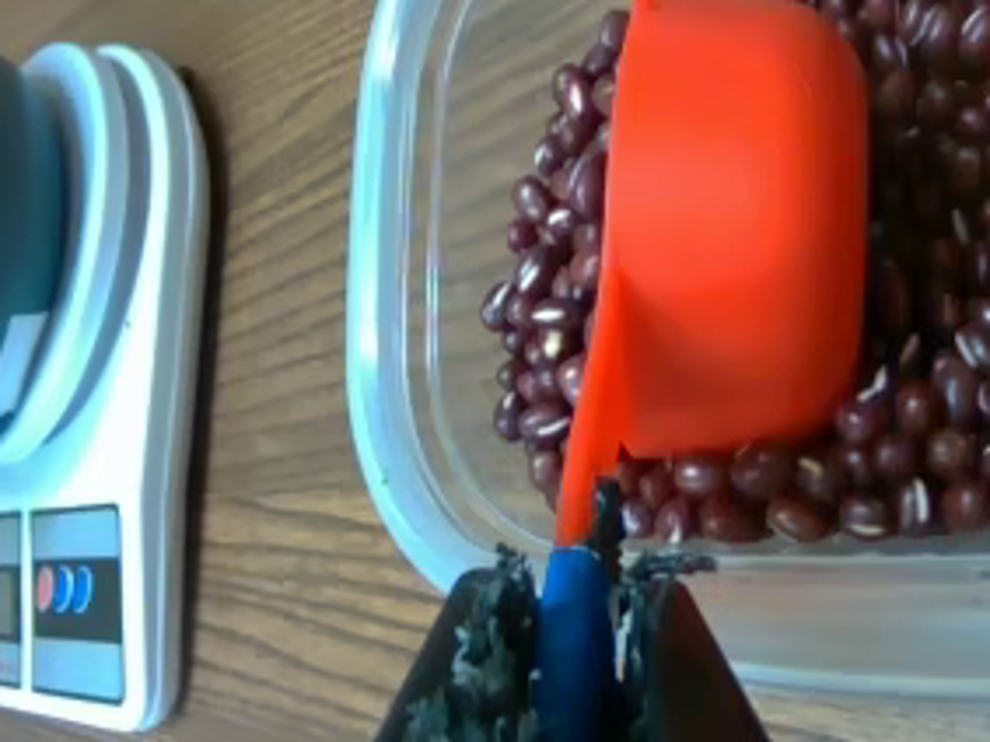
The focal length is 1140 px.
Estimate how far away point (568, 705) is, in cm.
7.3
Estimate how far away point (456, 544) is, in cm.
14.5
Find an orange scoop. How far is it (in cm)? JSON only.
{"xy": [725, 344], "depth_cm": 12.9}
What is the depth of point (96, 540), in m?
0.332
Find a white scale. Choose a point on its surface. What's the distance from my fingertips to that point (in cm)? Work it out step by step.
Where the fingertips would meet: pixel (608, 636), depth ≈ 9.5 cm
White scale: pixel (64, 519), depth ≈ 34.7 cm
Ahead = object depth − fingertip depth = 34.7 − 9.5 = 25.2 cm
Right of the fingertips ≈ -16.7 cm
Down from the fingertips ≈ 5.7 cm
Straight-line distance = √(ahead² + right² + down²) = √(25.2² + (-16.7)² + 5.7²) = 30.8 cm
